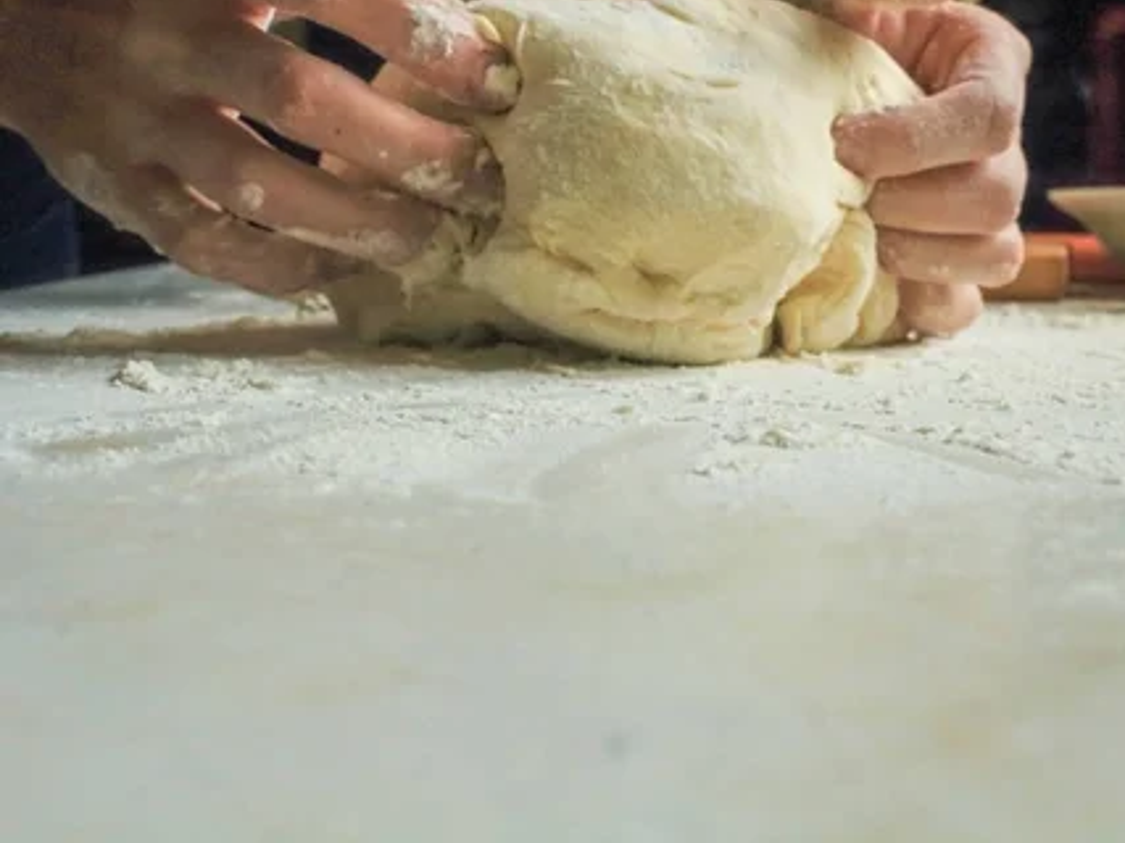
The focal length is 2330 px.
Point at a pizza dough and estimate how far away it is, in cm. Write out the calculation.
Pixel: (659, 185)
Edges: (333, 291), (918, 96)
Size in the image = sqrt((918 - 333)**2 + (291 - 96)**2) = 617 px
Real size ~ 19.4 cm
Distance from the camera = focal length * real size / size in the image = 2330 * 19.4 / 617 = 73.3 cm
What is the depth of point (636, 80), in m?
0.722
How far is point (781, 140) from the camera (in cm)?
73.2
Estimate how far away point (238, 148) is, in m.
0.717
